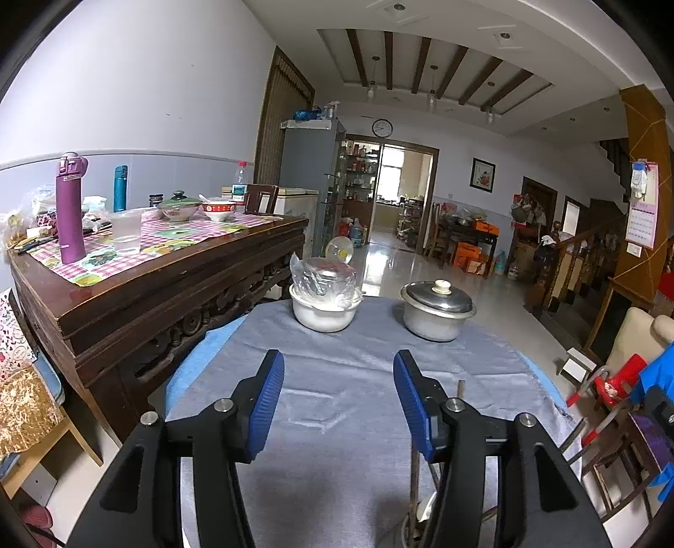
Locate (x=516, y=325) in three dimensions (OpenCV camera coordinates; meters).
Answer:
(1.890, 0.382, 2.218)

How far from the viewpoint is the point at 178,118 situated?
1.162 meters

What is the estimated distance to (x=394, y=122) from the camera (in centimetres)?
394.1

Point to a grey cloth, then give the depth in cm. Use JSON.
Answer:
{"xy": [337, 371], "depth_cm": 49.2}

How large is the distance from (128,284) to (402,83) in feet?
13.755

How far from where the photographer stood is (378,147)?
4250 mm

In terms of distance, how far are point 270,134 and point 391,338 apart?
2769 mm

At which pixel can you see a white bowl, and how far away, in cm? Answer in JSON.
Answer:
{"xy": [322, 314], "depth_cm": 58.9}

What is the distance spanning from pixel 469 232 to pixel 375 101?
282.6 centimetres

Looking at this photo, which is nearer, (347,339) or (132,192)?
(347,339)

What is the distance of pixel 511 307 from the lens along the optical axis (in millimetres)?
2703

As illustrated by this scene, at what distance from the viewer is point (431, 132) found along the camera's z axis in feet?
12.730

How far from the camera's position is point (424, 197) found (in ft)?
14.594

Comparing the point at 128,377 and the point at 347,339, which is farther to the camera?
the point at 347,339

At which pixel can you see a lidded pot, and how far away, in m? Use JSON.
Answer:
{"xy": [436, 310], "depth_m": 0.601}

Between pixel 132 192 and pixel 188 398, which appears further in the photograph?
pixel 132 192

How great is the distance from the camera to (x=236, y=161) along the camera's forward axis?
2.016 metres

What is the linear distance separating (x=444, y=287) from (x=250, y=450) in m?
0.663

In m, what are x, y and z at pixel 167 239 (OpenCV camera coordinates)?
(-0.394, -0.115, 0.501)

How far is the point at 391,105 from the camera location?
12.260 feet
